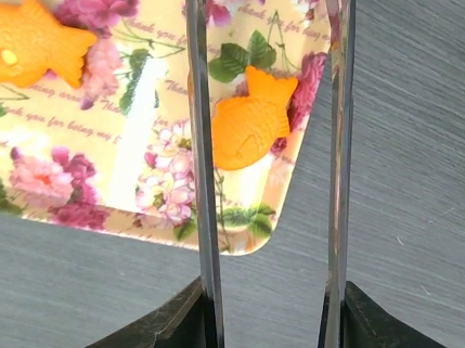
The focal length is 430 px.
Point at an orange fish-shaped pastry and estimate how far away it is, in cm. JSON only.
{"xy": [4, 43], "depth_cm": 19.0}
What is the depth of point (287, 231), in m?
0.273
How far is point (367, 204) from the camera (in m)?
0.276
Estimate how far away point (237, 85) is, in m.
0.230
